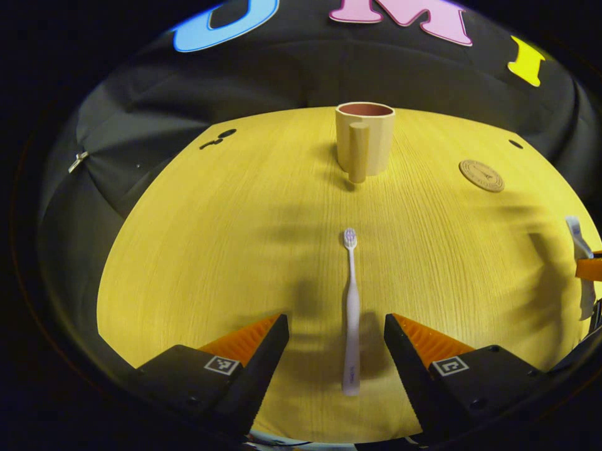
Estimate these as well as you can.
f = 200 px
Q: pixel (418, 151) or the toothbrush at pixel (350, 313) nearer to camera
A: toothbrush at pixel (350, 313)
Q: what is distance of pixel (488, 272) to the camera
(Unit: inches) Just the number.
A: 5.4
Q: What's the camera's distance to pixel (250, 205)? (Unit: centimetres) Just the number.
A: 26.2
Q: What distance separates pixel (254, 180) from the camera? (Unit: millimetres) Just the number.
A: 297
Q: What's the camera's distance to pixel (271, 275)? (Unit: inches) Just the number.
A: 7.6
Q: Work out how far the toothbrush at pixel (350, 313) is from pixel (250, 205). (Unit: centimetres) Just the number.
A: 19.2
